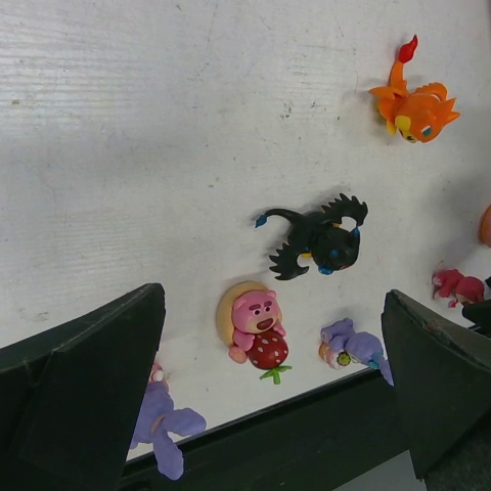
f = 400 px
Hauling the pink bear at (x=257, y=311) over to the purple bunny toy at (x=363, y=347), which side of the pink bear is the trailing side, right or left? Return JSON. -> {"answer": "left"}
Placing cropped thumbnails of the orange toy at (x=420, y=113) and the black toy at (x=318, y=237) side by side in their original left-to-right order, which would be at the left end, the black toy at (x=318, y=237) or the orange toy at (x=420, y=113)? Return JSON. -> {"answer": "the black toy"}
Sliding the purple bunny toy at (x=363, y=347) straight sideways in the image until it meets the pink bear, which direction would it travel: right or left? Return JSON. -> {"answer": "left"}
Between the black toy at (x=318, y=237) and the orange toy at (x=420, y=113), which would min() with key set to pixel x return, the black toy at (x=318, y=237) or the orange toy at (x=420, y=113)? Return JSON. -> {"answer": "the black toy"}
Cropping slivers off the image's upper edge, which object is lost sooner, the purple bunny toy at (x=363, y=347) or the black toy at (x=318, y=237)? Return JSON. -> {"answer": "the black toy"}
